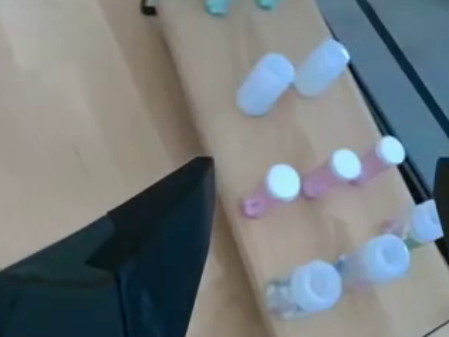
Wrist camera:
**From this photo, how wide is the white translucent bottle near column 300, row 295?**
Just about 3.3 cm.

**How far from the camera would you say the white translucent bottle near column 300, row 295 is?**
It's 31.9 cm away.

